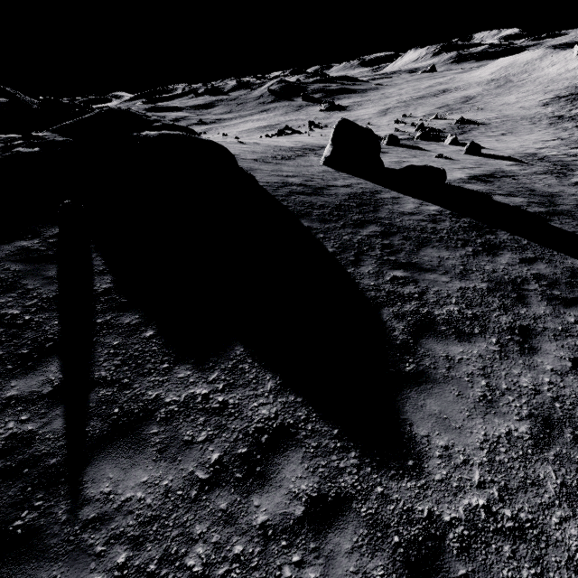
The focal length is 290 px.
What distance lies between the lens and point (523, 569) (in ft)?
10.8

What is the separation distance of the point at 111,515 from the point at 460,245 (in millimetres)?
10572

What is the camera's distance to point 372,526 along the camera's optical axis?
3.54 meters

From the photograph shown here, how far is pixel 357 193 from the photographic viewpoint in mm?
12922

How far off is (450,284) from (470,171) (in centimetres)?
1601

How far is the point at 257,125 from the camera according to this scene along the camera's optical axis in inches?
3066

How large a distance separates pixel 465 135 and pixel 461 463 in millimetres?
47721

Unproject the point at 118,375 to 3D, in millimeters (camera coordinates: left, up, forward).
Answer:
(2867, -1453, 4867)

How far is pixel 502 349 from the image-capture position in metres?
5.91

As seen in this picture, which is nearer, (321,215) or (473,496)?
(473,496)

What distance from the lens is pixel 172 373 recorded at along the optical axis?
16.4ft

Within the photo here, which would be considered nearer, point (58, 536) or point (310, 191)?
point (58, 536)

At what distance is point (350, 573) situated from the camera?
3215mm

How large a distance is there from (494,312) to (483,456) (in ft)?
12.3

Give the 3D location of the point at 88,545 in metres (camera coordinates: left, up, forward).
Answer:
(2.24, -2.86, 3.23)

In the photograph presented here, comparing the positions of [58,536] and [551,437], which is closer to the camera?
[58,536]

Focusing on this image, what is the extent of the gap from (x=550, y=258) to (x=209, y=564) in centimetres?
1137

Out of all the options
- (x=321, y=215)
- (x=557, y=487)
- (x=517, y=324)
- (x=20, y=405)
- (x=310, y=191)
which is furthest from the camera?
(x=310, y=191)

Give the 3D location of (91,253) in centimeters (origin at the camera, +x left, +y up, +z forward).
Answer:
(504, 91, 738)

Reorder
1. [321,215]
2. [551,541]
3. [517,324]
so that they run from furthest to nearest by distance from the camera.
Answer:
[321,215]
[517,324]
[551,541]

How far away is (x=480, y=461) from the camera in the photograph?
417 centimetres

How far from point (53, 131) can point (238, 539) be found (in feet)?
59.7

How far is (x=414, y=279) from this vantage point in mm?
7770
